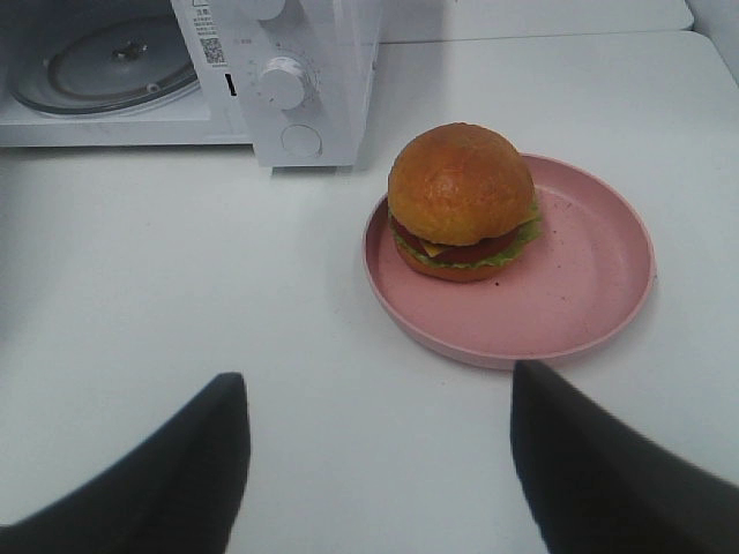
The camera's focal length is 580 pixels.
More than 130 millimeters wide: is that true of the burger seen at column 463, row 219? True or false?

False.

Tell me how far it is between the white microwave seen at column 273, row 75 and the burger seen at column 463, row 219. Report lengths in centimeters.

18.3 centimeters.

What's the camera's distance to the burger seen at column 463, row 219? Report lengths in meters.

0.383 meters.

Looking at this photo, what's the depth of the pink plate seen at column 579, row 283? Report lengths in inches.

17.2 inches.

